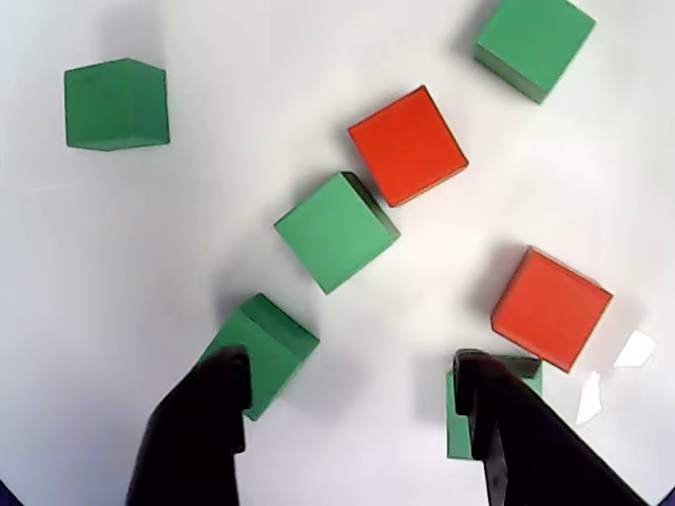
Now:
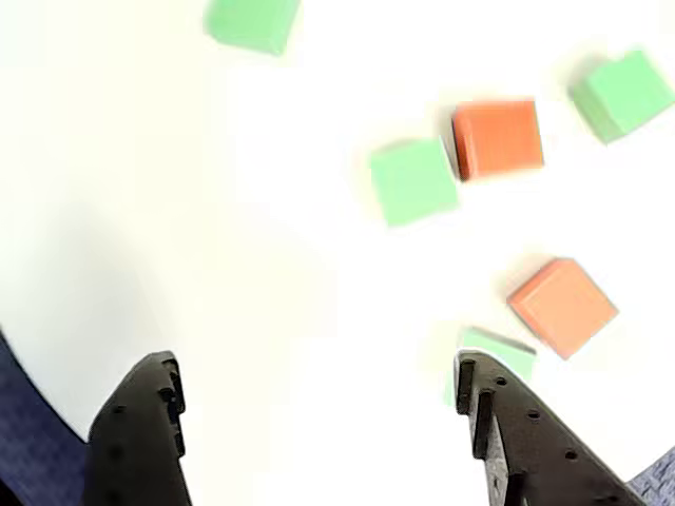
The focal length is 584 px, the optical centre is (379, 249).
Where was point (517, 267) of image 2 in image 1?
[503, 254]
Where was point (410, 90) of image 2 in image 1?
[316, 105]
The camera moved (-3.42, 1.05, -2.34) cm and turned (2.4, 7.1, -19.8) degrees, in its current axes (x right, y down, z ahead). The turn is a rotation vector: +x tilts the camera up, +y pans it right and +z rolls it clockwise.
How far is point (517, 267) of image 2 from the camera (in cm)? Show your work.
Same point in image 1: (503, 254)
Lens distortion: small
Corrected for the turn = (503, 254) rotated by (-2.4, -7.1, 19.8) degrees = (418, 307)
Parallax in x = 418 - 517 = -99 px
Pixels from centre = 418 - 379 = 39 px
Depth = (focal length · move right - pixels from centre · move ahead) / parallax = (584 · (-3.42) - 39 · (-2.34)) / (-99) = (-1997.28 - (-91.26)) / (-99) = -1906.02 / (-99) = 19.3 cm
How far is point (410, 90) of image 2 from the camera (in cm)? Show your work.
Same point in image 1: (316, 105)
Lens distortion: small
Corrected for the turn = (316, 105) rotated by (-2.4, -7.1, 19.8) degrees = (293, 103)
Parallax in x = 293 - 410 = -117 px
Pixels from centre = 293 - 379 = -86 px
Depth = (focal length · move right - pixels from centre · move ahead) / parallax = (584 · (-3.42) - (-86) · (-2.34)) / (-117) = (-1997.28 - 201.24) / (-117) = -2198.52 / (-117) = 18.8 cm
